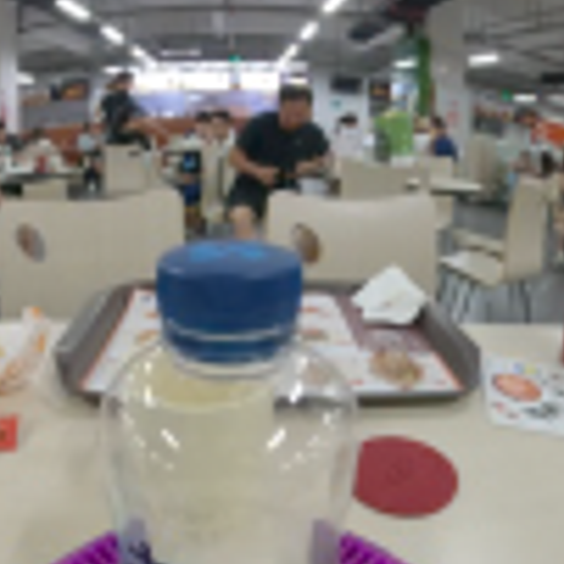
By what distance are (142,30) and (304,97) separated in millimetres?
5379

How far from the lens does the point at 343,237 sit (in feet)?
2.699

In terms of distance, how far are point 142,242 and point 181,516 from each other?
2.491 ft

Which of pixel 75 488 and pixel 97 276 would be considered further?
pixel 97 276

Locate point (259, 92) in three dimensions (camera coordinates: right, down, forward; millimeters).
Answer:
(-292, -3018, 7310)

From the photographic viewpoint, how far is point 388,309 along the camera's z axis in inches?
23.22

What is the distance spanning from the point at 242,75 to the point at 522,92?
453.2cm

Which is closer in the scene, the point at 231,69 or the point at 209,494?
the point at 209,494

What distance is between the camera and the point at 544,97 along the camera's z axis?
266.97 inches

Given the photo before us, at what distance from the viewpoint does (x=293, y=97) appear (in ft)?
8.317

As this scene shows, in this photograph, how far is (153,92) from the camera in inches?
276.82

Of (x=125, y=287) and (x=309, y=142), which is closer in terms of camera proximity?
(x=125, y=287)

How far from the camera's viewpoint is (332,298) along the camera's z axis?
653 millimetres

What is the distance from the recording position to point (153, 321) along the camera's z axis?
22.26 inches

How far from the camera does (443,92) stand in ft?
20.081

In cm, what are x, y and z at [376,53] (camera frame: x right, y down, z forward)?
(156.0, -366.4, 704.4)

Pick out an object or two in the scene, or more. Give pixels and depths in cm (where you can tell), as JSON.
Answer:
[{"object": "small red disc", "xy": [410, 471], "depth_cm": 33.6}, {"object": "dark tray", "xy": [404, 360], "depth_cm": 49.8}, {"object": "water bottle", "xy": [226, 483]}]

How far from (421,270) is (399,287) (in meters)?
0.288
